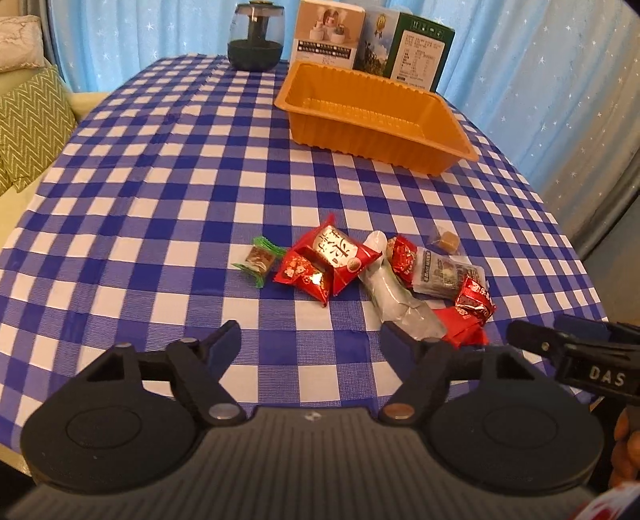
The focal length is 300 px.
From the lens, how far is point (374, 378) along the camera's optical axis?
20.5 cm

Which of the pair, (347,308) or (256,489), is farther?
(347,308)

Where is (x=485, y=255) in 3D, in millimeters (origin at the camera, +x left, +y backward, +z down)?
(-208, -313, 3)

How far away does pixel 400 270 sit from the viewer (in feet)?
0.80

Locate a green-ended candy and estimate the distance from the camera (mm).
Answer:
(260, 258), 241 mm

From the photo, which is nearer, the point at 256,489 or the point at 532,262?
the point at 256,489

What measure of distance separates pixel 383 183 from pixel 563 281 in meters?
0.30

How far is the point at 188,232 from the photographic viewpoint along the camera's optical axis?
10.31 inches

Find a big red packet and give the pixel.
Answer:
(339, 252)

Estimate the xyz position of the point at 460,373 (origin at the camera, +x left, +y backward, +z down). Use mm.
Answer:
(-48, -81, 39)

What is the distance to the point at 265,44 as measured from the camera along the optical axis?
53.3cm

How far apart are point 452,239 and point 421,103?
0.31m

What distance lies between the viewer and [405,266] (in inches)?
9.66

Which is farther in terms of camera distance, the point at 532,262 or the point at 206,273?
the point at 532,262

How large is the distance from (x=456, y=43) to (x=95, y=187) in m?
0.92

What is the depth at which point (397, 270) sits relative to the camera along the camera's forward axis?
0.798ft

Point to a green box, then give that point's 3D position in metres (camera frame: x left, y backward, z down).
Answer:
(420,52), at (-0.209, -0.450, -0.385)

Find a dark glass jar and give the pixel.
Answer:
(256, 37)

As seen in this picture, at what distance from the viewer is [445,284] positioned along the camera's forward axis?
0.25 m

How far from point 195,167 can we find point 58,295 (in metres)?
0.21

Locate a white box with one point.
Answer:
(330, 34)

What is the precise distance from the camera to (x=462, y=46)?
63.5 cm

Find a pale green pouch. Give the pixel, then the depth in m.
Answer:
[394, 296], 0.227 m
